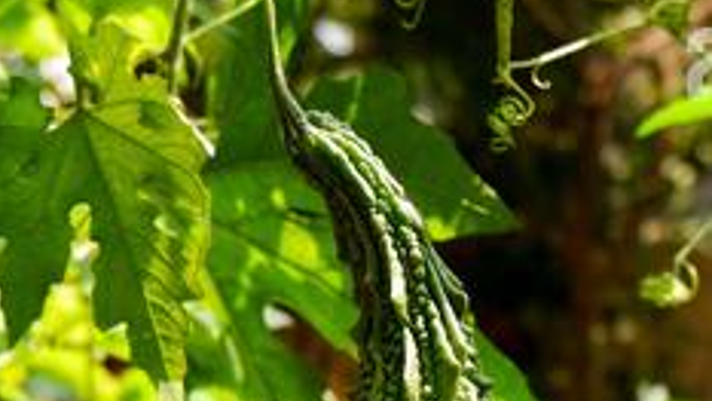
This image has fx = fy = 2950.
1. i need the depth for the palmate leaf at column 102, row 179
Around 27.2 inches.
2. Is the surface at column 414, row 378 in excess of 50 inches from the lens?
No.
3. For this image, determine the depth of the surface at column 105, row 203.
I'd say 27.1 inches.
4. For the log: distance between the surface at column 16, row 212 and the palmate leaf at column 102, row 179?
About 0.9 inches.
